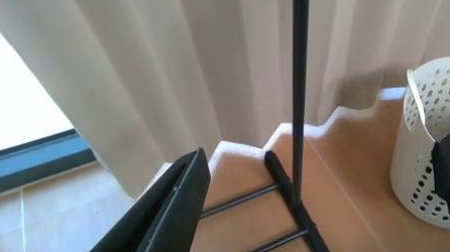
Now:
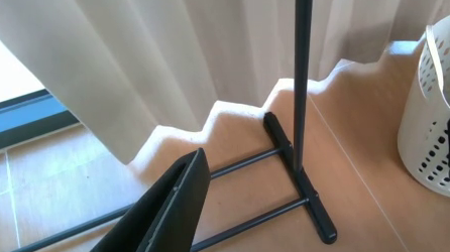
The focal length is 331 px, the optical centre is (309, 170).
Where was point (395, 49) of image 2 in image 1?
[386, 95]
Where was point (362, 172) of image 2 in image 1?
[358, 205]
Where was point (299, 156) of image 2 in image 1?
[297, 189]
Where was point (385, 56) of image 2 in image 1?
[378, 102]
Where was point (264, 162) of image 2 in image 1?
[265, 197]
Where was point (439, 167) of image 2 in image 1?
[429, 197]
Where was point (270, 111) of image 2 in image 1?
[271, 150]
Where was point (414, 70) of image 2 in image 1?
[401, 110]
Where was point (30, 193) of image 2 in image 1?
[41, 228]
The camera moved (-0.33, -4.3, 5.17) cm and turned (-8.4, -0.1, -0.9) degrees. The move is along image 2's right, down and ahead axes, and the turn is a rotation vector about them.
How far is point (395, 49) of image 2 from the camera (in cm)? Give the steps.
Same point in image 1: (386, 95)
Lens distortion: small
Corrected for the turn = (386, 95) rotated by (8.4, 0.1, 0.9) degrees = (392, 43)
Shift in y = 43 - 49 = -6 px, too small to triangulate
Depth by eye ≈ 113.3 cm
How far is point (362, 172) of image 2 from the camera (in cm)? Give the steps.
Same point in image 1: (358, 205)
Lens distortion: small
Corrected for the turn = (358, 205) rotated by (8.4, 0.1, 0.9) degrees = (358, 157)
Shift in y = 157 - 172 = -15 px
Pixels from centre = 157 - 170 = -13 px
Depth = (focal length × move down - pixels from centre × move ahead) / shift = (331 × (-4.3) - (-13) × 5.17) / (-15) = (-1423.3 - (-67.21)) / (-15) = -1356.09 / (-15) = 90.4 cm
